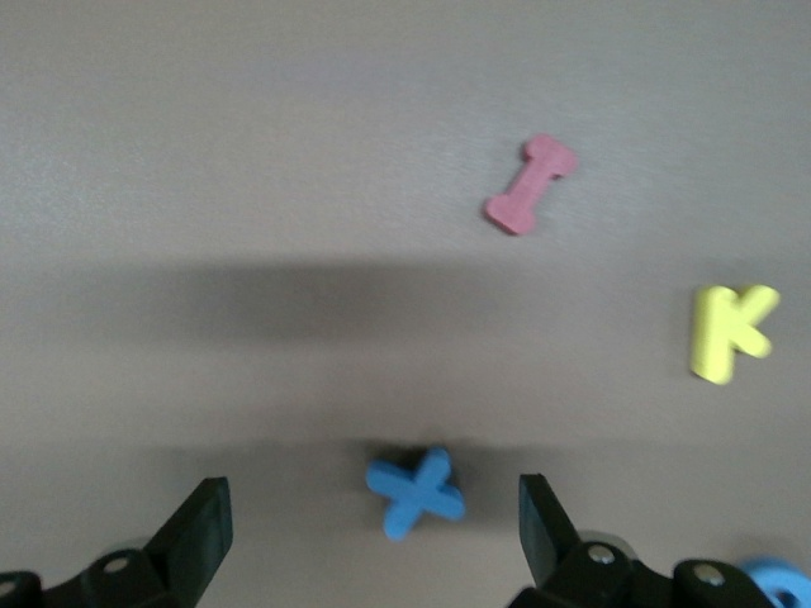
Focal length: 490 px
Q: How far ahead along the tool axis is the small blue x-shaped letter from the TCP? Answer in a sentence.
A: Only counting the approach direction, the small blue x-shaped letter is forward of the fingertip plane by 1.4 centimeters.
Q: how much sideways and how much vertical for the gripper to target the small blue x-shaped letter
Answer in a sentence.
A: Pointing the fingers straight at the small blue x-shaped letter calls for a shift of 1.6 centimeters right and 0.9 centimeters down.
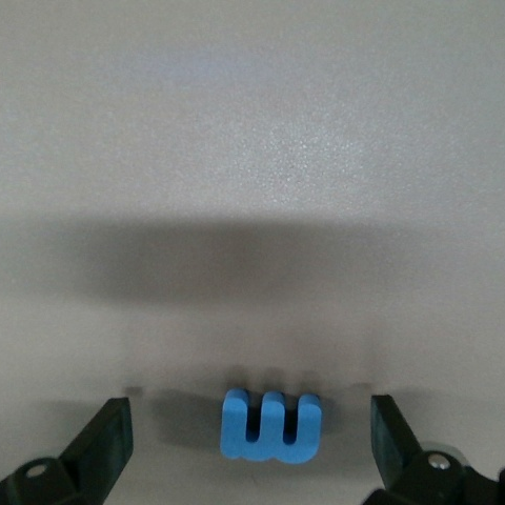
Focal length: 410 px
Q: how much sideways and how much vertical for the gripper to target the blue comb-shaped letter
Answer in a sentence.
A: Pointing the fingers straight at the blue comb-shaped letter calls for a shift of 1.6 centimeters right and 0.9 centimeters down.
